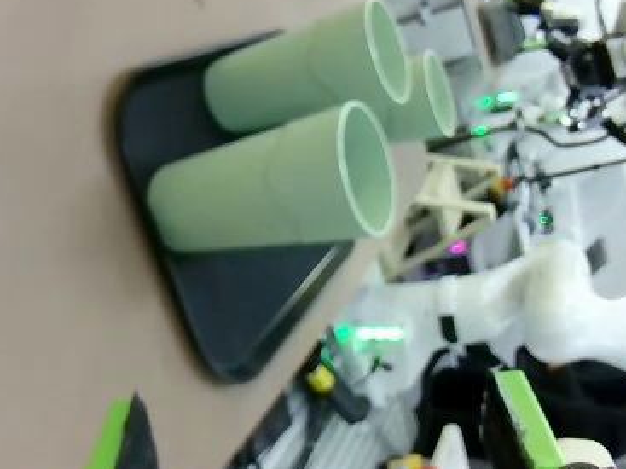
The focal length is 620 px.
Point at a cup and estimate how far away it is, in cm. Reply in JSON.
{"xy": [309, 181], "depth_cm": 36.7}
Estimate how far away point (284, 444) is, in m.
0.804
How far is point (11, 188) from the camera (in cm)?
34.5
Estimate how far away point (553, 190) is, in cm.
261.4
